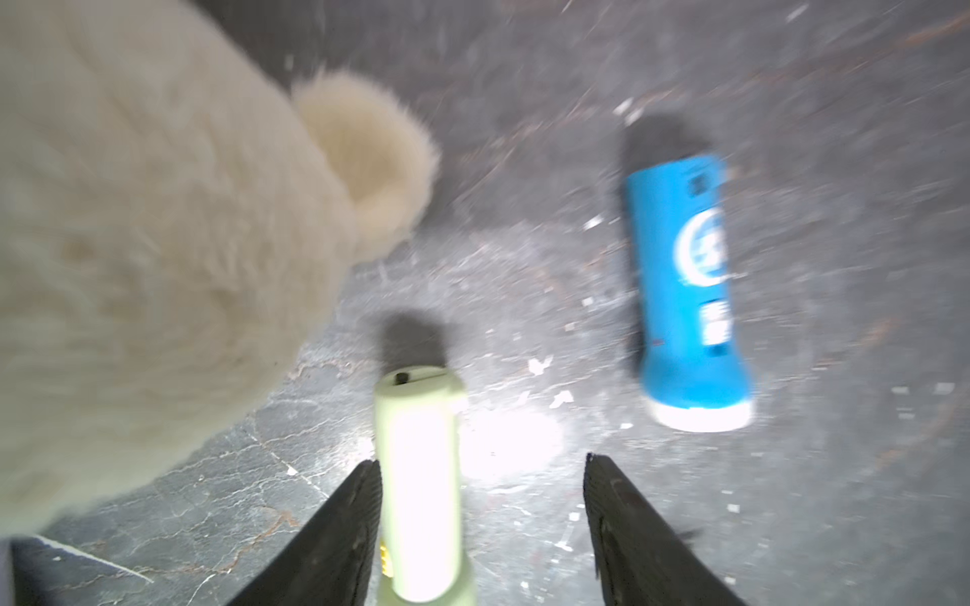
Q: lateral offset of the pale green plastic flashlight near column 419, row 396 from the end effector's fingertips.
2.6 centimetres to the left.
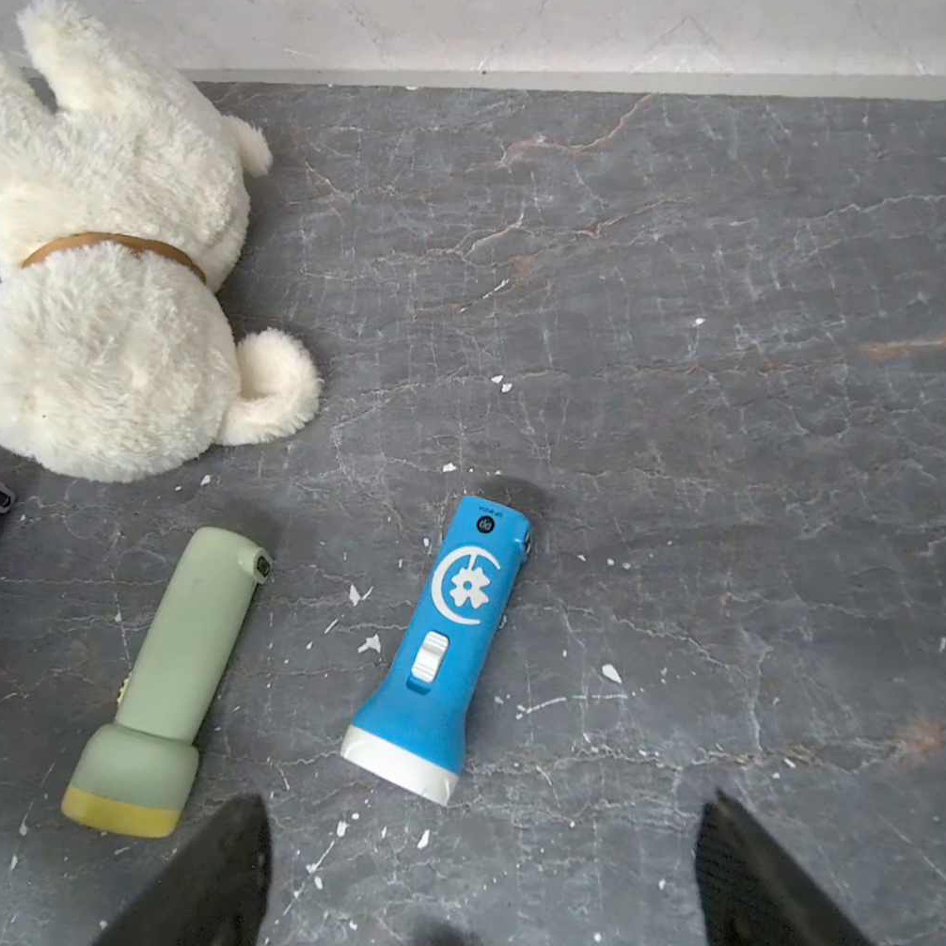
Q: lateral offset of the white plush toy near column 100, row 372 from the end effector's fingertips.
17.4 centimetres to the left.
